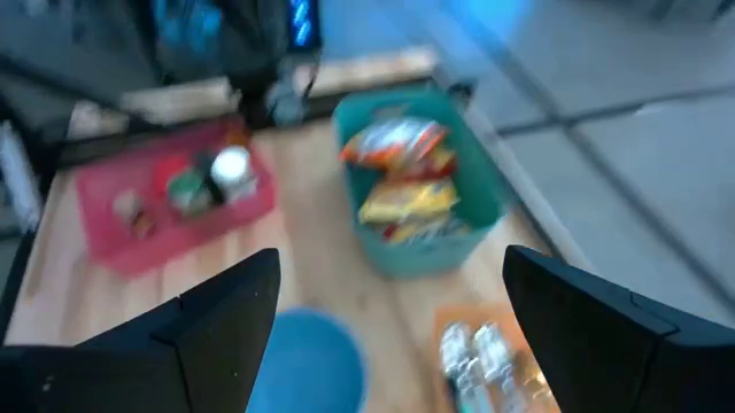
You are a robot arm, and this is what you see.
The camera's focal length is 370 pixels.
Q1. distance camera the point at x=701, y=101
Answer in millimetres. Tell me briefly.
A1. The range from the camera to the point at x=701, y=101 is 2096 mm.

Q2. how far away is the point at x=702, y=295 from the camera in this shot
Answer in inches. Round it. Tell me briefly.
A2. From the lens, the point at x=702, y=295 is about 55 in away.

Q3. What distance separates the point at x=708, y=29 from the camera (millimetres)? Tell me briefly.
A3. The point at x=708, y=29 lies at roughly 2582 mm from the camera.

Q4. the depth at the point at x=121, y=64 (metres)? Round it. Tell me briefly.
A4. From the viewpoint of this photo, the point at x=121, y=64 is 2.08 m away.

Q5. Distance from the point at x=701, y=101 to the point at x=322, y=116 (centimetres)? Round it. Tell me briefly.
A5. The point at x=322, y=116 and the point at x=701, y=101 are 245 cm apart.

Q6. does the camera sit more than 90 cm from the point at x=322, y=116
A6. no

